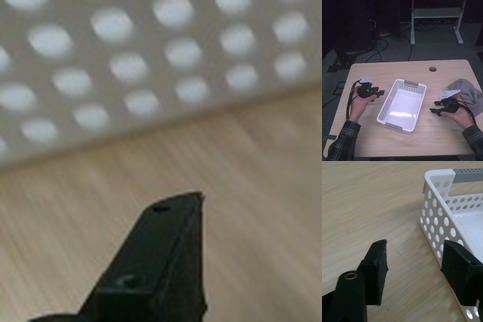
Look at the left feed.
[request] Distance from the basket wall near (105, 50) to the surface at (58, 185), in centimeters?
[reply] ~4.4 centimeters
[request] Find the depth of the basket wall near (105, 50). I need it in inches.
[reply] Maybe 5.8 inches.
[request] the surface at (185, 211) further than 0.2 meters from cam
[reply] No
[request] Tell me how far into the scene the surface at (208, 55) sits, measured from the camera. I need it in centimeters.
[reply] That's 15.6 centimeters.
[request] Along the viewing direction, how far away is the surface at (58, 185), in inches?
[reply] Depth: 6.7 inches.
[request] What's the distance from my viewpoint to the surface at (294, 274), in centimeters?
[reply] I'd say 14.2 centimeters.
